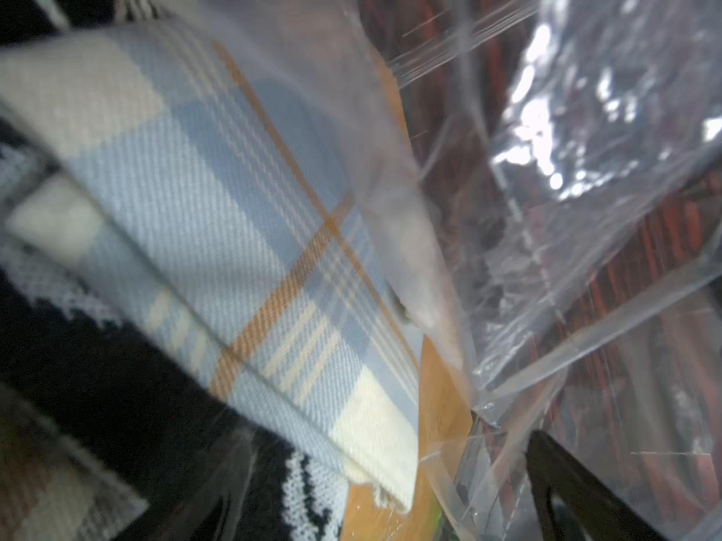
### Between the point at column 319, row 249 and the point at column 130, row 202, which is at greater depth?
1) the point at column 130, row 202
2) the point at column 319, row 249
2

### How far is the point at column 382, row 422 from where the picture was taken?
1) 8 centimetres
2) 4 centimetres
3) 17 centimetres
3

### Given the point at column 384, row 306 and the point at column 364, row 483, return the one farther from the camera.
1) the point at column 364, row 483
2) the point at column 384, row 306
2

